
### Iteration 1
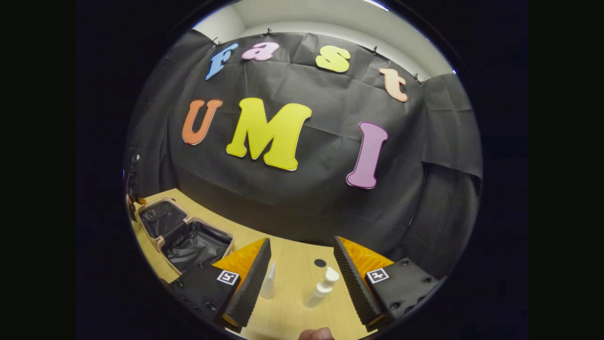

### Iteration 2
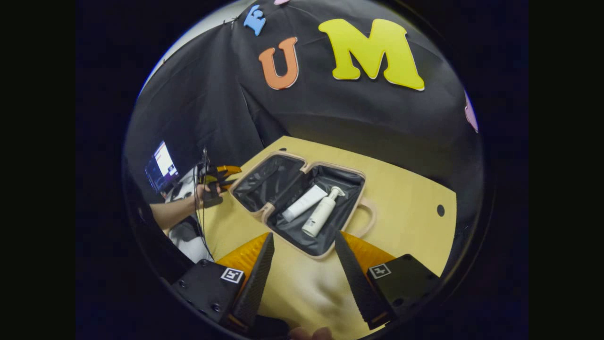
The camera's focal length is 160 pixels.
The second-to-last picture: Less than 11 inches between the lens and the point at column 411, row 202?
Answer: No
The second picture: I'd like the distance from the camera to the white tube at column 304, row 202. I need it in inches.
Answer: The white tube at column 304, row 202 lies at roughly 18.8 inches from the camera.
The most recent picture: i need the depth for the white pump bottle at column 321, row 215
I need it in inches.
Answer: The depth of the white pump bottle at column 321, row 215 is 16.6 inches.
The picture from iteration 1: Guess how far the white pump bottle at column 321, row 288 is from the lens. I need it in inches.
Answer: The z-distance from the camera to the white pump bottle at column 321, row 288 is 11.6 inches.
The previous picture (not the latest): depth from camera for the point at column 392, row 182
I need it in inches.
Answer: The photo places the point at column 392, row 182 at a depth of 25.4 inches.
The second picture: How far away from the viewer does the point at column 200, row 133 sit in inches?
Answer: Seen from the camera, the point at column 200, row 133 lies at a depth of 31.9 inches.
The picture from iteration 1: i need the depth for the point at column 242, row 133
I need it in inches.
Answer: The point at column 242, row 133 appears at a camera distance of 25.0 inches.
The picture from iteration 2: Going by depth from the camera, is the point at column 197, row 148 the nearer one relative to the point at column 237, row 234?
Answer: No
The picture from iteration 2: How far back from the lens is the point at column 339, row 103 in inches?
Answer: The distance from the camera to the point at column 339, row 103 is 20.9 inches.
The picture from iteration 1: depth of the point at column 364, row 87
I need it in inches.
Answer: The camera depth at the point at column 364, row 87 is 21.8 inches.
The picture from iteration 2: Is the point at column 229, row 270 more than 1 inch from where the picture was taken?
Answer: Yes
